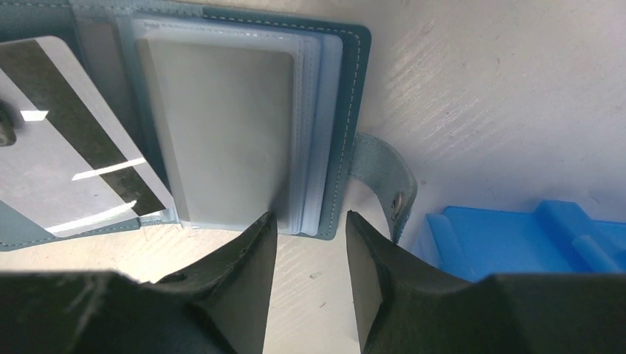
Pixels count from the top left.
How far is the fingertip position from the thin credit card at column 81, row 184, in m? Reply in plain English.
It measures 0.097 m.

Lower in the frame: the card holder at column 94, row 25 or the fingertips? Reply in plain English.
In the frame, the fingertips appear lower than the card holder at column 94, row 25.

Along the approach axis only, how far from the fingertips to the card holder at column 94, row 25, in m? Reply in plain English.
Looks like 0.023 m.

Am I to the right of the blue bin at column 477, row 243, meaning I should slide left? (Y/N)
N

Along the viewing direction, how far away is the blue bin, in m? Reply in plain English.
0.128 m or so.

